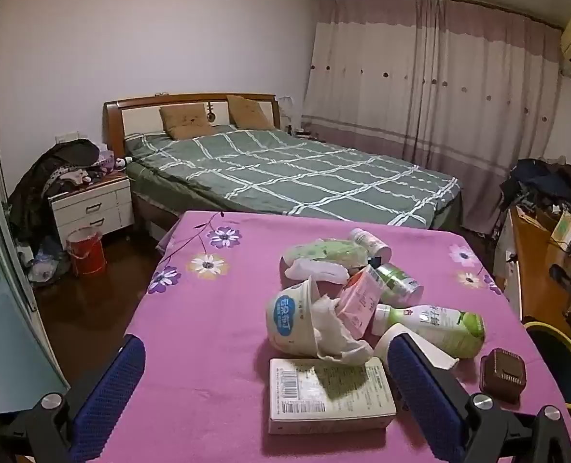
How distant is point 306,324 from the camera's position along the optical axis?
289mm

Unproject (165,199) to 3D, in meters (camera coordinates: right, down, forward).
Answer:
(-0.707, -0.199, 1.656)

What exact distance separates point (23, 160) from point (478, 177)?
4.023 metres

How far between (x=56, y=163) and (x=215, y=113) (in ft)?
5.056

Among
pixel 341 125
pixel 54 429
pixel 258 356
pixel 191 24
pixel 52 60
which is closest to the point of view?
pixel 54 429

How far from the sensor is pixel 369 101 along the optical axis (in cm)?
316.2

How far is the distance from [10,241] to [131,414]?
1.502 m

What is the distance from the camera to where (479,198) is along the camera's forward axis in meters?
2.630

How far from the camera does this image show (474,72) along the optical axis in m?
2.304

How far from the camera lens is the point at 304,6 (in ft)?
9.823

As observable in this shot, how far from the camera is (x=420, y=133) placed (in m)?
2.908

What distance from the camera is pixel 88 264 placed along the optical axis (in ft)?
5.072

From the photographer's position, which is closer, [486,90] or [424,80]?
[486,90]

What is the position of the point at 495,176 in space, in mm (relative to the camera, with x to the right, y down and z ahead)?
(2169, -611, 2464)

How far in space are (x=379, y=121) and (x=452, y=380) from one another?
11.552 feet

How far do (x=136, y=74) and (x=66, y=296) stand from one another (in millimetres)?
1780

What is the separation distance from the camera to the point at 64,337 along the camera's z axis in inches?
44.46

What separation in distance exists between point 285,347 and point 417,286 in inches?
8.57

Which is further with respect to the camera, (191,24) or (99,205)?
(191,24)

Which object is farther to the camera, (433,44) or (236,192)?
(433,44)

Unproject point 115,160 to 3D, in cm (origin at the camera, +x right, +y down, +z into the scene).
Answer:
(-126.9, -56.5, 193.7)

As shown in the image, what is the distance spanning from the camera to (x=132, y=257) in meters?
1.834

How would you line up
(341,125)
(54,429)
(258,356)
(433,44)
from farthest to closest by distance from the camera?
(341,125) > (433,44) > (258,356) > (54,429)
